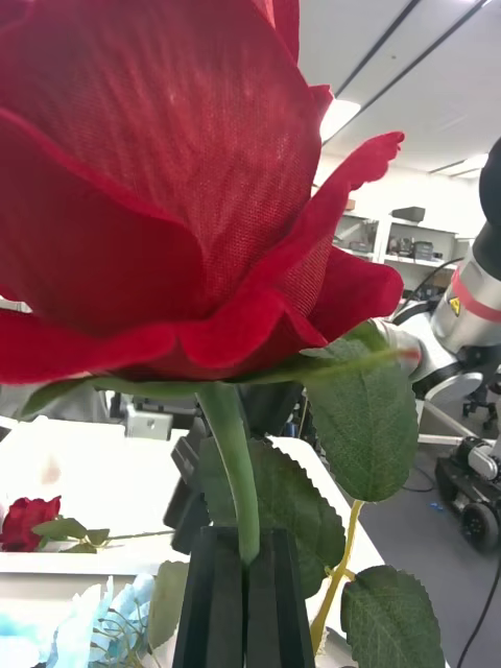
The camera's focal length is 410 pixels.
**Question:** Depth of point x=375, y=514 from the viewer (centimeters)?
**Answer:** Roughly 212.1 centimeters

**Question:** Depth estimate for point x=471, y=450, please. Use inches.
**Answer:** Roughly 88.0 inches

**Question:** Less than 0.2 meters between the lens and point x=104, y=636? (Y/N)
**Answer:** N

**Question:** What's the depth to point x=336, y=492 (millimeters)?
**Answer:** Roughly 864 millimeters

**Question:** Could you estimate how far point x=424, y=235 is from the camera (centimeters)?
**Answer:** Roughly 442.3 centimeters

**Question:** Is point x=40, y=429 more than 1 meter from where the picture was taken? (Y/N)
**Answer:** N

